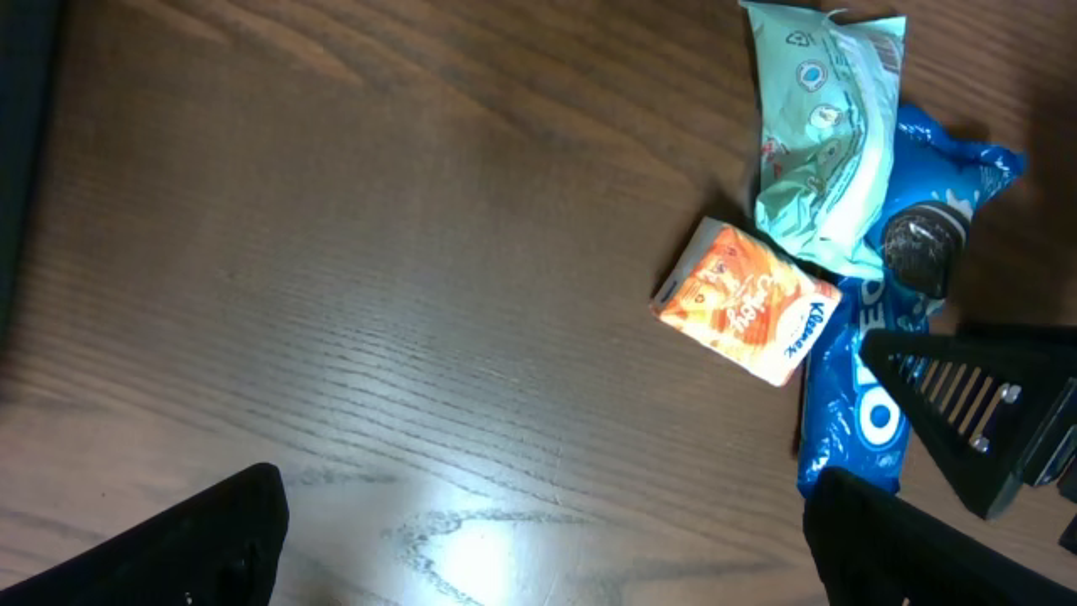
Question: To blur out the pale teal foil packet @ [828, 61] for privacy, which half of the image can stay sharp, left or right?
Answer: left

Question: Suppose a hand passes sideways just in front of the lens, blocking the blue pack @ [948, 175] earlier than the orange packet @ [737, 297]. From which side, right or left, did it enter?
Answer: right

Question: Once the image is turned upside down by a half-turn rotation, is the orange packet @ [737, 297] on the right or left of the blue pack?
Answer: right

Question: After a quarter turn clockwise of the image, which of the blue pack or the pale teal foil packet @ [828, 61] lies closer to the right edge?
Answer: the pale teal foil packet

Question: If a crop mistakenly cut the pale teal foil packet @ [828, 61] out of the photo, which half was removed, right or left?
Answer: right

